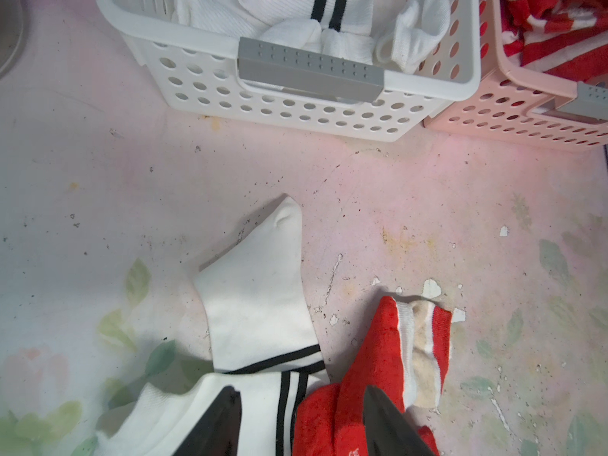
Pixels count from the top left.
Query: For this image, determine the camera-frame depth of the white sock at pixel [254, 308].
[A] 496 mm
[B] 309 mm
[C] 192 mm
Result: C
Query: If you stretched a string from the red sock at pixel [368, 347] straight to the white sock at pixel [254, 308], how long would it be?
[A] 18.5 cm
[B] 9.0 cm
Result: B
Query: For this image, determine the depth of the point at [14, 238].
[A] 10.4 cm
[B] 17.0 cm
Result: B
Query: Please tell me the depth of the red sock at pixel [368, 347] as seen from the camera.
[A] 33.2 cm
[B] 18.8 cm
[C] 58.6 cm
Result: B
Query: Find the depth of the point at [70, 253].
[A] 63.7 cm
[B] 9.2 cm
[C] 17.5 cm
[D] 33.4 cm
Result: C
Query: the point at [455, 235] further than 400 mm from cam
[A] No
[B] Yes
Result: A
